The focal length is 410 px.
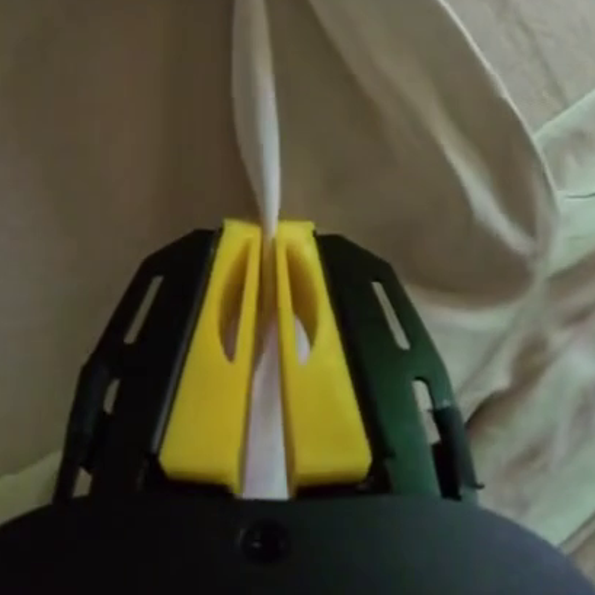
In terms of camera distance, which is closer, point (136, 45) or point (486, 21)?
point (136, 45)

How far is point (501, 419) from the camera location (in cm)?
18.4

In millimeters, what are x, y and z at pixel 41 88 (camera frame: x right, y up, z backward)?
(-123, 96, -152)

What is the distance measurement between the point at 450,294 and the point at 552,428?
3.68 inches

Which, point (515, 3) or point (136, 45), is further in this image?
point (515, 3)

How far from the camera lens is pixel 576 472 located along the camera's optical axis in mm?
206

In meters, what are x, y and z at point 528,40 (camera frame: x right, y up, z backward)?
(0.159, 0.163, -0.210)

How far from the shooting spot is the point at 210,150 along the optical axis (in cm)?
16.9

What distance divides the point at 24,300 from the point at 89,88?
10.3 cm

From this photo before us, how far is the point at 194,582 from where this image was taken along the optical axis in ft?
0.154

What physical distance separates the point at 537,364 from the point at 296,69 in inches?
7.58

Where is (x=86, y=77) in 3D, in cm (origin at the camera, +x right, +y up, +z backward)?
(-10.0, 10.1, -15.7)

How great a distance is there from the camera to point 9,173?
0.151 m

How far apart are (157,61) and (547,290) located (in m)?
0.237

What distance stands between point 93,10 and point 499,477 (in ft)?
1.030

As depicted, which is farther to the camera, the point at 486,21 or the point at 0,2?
the point at 486,21

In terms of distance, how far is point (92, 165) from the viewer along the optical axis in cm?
15.9

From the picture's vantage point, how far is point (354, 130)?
0.186 metres

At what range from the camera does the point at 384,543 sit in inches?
2.05

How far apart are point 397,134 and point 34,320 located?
0.190m

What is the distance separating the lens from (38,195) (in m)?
0.154
